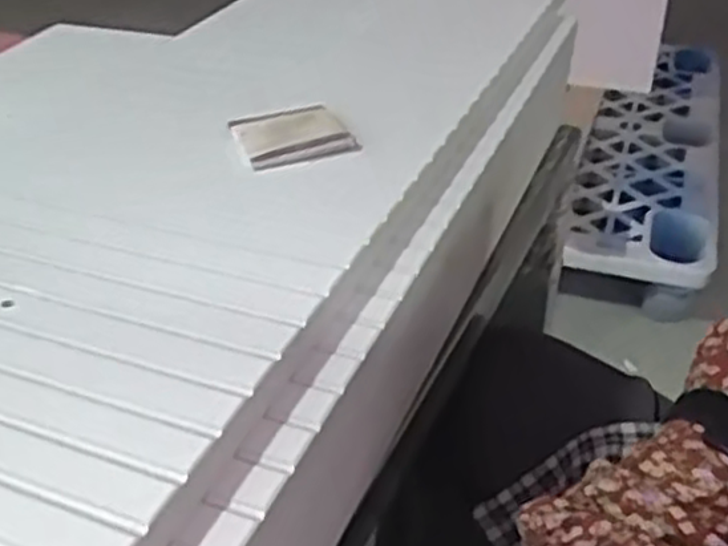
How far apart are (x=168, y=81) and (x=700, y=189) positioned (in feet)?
3.75

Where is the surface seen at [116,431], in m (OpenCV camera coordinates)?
(-0.133, 0.085, 0.457)

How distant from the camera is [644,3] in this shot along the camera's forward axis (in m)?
1.75

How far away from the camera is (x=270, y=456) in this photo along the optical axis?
0.911ft

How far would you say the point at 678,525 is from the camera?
0.35 m

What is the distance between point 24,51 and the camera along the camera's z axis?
0.71m

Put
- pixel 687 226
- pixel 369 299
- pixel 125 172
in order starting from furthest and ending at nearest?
pixel 687 226 → pixel 125 172 → pixel 369 299

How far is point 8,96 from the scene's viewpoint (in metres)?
0.68

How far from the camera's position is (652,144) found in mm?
1702

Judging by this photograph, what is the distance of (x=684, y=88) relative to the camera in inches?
73.07

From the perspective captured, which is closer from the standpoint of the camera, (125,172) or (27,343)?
(27,343)

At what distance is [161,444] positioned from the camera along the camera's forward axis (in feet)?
1.47

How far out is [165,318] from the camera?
20.82 inches

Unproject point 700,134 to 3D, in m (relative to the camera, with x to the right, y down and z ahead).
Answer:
(0.674, -0.277, 1.756)

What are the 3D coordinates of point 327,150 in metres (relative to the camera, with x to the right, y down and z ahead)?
(-0.018, -0.059, 0.415)

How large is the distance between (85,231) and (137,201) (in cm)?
17.5

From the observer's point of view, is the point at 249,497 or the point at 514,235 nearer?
the point at 249,497

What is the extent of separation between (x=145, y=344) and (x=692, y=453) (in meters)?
0.31

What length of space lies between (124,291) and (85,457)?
5.76 inches

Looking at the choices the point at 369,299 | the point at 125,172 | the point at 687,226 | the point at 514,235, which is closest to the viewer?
the point at 369,299

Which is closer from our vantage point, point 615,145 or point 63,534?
point 63,534

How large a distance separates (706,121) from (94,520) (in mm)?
1667

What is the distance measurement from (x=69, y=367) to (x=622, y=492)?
1.030ft
